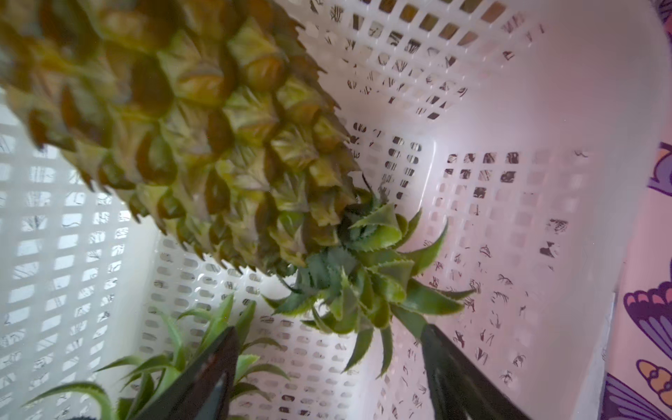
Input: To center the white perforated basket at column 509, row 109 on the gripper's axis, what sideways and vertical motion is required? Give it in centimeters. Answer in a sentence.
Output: The alignment correction needed for the white perforated basket at column 509, row 109 in the tool frame is 9.8 cm right and 7.4 cm up.
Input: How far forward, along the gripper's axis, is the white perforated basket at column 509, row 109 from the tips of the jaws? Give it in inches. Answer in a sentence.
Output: The approach depth from the fingertips to the white perforated basket at column 509, row 109 is about 3.0 in.
